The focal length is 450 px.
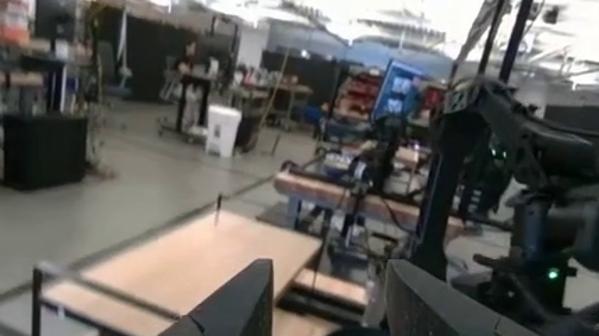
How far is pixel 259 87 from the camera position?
5.545m

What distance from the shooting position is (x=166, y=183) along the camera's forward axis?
14.256ft

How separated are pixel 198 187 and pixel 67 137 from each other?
1271 millimetres

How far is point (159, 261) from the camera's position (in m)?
0.554

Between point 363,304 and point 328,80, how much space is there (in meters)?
4.738

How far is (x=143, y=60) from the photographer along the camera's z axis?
5495 mm

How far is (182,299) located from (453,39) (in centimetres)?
503.3

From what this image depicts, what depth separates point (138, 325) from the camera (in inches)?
16.36

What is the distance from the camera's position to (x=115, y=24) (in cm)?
520.4

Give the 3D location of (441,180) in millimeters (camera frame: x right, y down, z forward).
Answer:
(224, 21, 716)

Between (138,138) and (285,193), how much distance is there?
4203 millimetres

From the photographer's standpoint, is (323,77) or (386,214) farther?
(323,77)

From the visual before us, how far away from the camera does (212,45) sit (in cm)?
545.3

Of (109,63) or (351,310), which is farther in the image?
(109,63)

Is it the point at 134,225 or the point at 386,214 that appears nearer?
the point at 386,214

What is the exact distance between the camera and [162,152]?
5.269m

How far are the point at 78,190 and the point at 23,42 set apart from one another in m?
1.280

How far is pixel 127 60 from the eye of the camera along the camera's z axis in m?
5.477

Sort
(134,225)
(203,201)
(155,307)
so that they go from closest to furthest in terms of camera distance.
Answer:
(155,307), (134,225), (203,201)

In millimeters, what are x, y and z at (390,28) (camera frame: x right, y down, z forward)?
(975, -1498, 5010)

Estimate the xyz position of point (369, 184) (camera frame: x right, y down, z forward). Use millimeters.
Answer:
(270, 68, 1770)

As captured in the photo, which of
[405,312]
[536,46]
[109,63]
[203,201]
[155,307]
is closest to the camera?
[405,312]

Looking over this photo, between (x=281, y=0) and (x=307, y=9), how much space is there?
1.037ft
